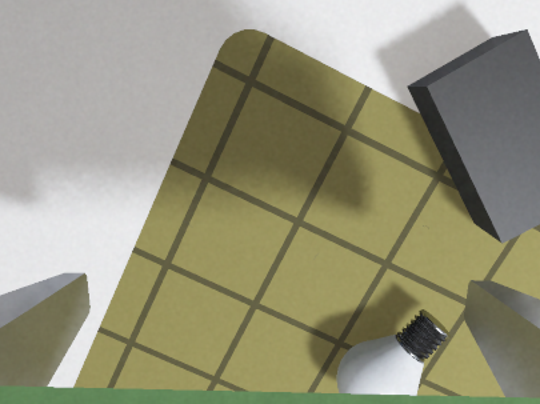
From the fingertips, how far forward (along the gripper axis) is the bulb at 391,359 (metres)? 0.024 metres
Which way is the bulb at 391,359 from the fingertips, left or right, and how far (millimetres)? Right by 40 millimetres
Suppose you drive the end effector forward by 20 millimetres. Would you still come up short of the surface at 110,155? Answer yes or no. Yes
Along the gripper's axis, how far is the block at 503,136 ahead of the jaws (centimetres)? 2.6 centimetres
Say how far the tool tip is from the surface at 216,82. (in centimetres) 7.9 centimetres
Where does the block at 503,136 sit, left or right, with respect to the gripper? Right
